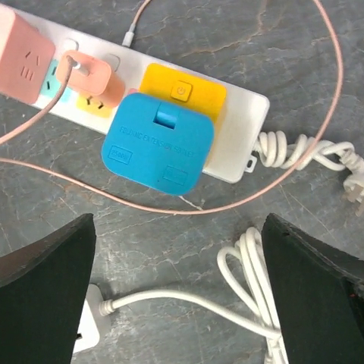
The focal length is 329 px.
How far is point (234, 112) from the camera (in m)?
0.28
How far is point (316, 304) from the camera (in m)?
0.09
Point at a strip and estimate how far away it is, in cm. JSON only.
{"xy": [238, 125], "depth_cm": 27.8}
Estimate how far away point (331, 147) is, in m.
0.28
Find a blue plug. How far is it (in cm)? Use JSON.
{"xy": [157, 145], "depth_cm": 20.6}
